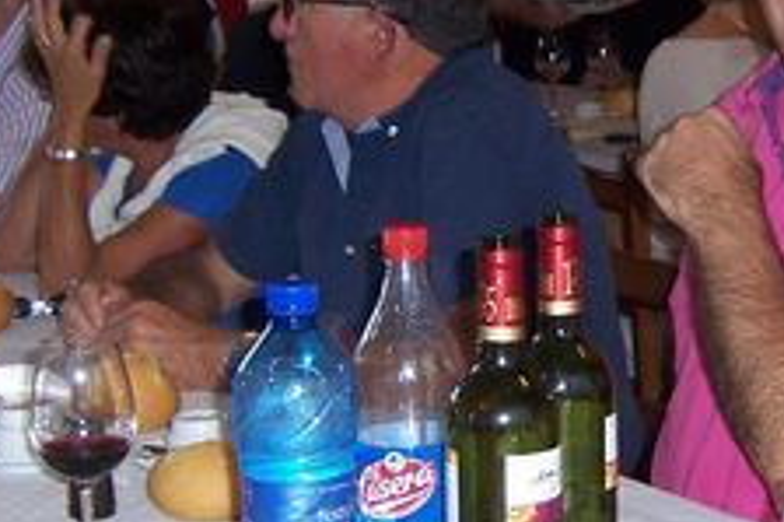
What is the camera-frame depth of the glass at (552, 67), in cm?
520.0
